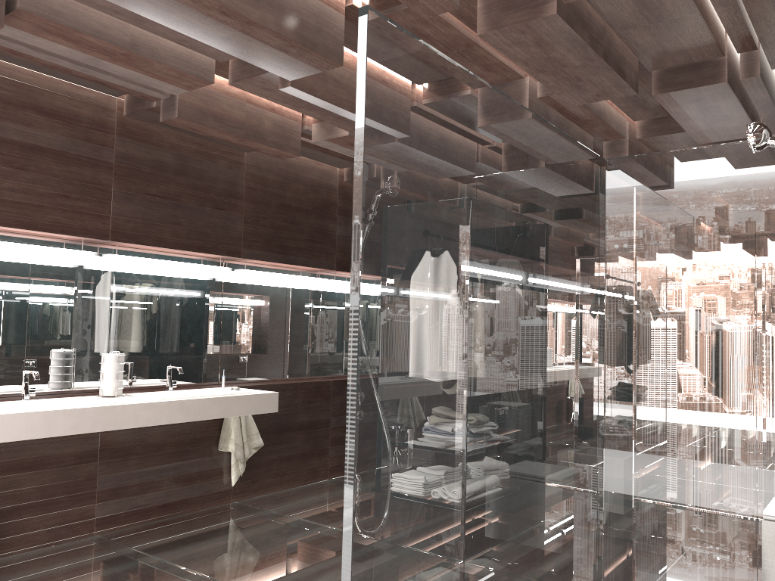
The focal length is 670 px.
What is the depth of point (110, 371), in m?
3.859
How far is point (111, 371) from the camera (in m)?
3.857
